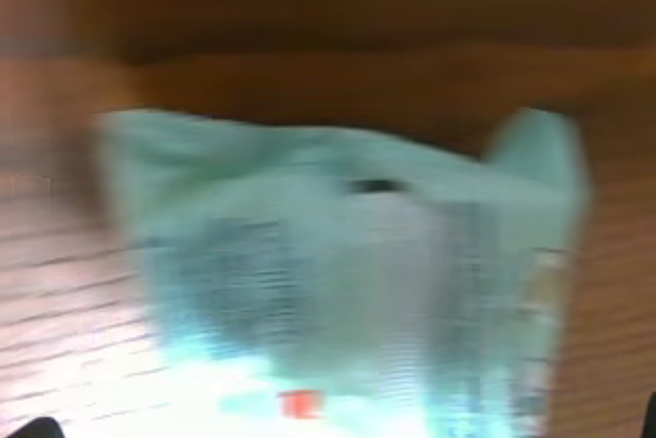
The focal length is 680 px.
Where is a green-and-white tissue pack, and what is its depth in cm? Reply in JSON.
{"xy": [353, 252], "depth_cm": 14.0}
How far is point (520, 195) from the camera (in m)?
0.145
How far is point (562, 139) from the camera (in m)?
0.144
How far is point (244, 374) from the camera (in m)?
0.143
